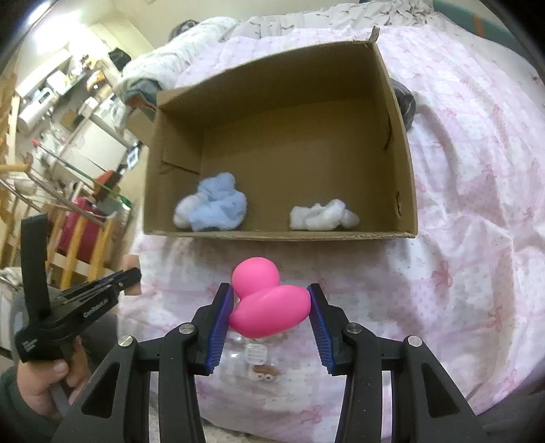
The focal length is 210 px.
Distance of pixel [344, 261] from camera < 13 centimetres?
no

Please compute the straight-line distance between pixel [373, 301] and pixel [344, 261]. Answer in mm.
roughly 48 millimetres

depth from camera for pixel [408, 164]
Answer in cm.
roughly 11.6 centimetres

